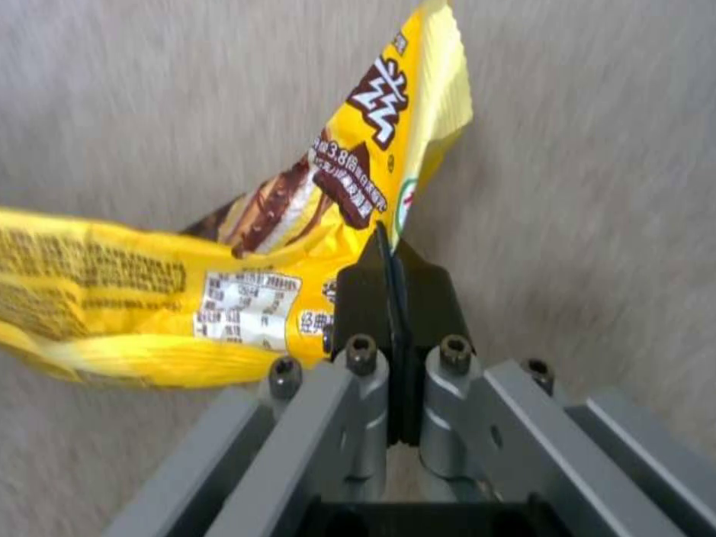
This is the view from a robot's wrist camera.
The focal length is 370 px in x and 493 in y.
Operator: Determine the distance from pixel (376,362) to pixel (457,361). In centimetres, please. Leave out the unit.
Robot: 2.0
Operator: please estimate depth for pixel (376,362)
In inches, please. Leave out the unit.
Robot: 3.7
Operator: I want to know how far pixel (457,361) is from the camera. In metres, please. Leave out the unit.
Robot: 0.091
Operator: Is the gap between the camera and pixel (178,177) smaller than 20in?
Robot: Yep
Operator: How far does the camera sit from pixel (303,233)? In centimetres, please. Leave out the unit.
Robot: 14.3
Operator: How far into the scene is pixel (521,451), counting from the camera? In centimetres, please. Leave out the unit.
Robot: 7.0
